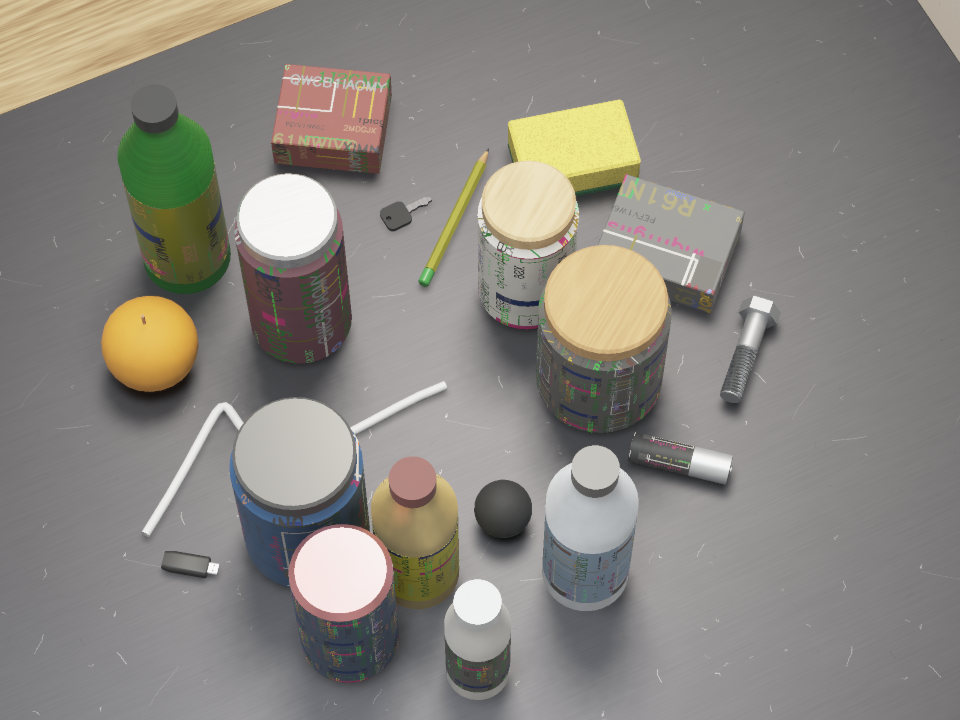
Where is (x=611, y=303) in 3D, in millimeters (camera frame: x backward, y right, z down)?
(-1620, 87, -38)

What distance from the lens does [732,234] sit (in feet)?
5.748

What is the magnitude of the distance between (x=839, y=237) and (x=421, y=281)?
30.8 cm

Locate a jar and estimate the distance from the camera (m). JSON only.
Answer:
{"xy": [295, 479], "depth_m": 1.549}

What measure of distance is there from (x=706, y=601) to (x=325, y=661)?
10.38 inches

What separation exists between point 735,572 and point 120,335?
45.3cm

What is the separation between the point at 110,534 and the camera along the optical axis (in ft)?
5.505

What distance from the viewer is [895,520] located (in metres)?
1.682

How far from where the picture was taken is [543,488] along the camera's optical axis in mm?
1693

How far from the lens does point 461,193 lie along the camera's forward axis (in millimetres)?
1795

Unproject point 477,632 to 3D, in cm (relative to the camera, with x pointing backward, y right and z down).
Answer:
(-153.1, -0.2, 17.1)

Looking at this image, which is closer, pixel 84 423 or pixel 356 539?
pixel 356 539

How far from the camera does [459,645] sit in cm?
154.5

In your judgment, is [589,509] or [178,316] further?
[178,316]

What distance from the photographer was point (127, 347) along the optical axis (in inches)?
66.11

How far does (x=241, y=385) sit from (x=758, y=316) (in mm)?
370

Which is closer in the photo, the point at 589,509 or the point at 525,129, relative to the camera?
the point at 589,509

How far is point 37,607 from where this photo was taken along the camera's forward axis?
5.425 feet
